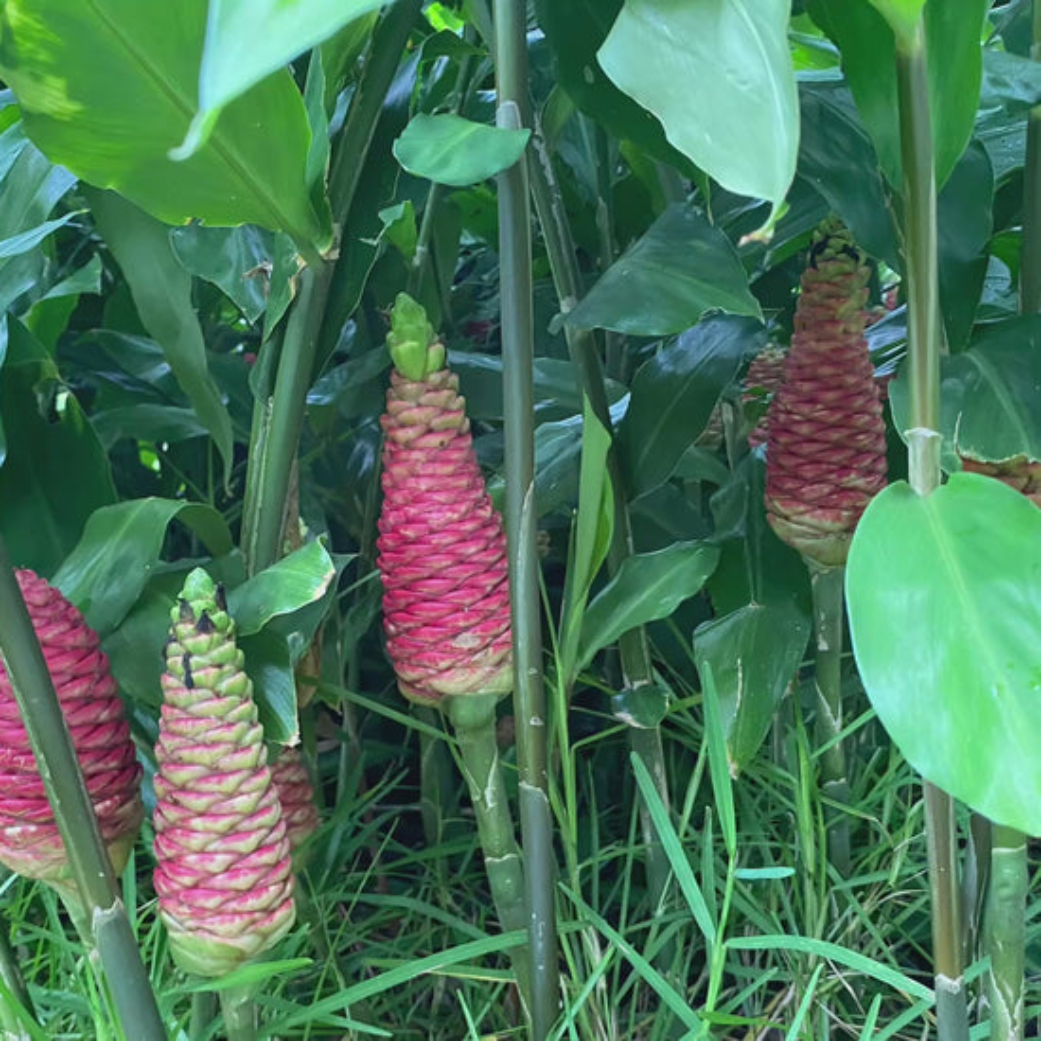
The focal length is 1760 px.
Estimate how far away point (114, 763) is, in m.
1.029
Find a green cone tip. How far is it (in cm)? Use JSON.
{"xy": [413, 339], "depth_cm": 105.7}
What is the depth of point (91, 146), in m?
0.977
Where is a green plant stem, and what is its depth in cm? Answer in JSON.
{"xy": [623, 525], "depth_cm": 126.5}
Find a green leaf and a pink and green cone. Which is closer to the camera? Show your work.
Green leaf: pixel (163, 305), depth ≈ 117.9 cm
Pink and green cone: pixel (438, 532), depth ≈ 105.7 cm
Depths: 105.7 < 117.9
Closer: pink and green cone
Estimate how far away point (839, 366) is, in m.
1.184
